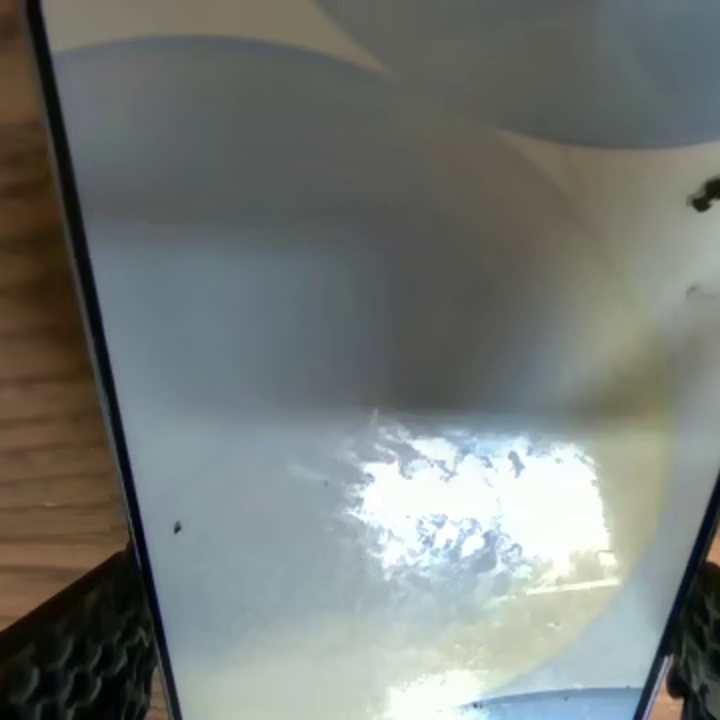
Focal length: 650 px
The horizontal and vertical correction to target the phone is 0 centimetres to the right and 5 centimetres up.
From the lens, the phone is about 7 centimetres away.
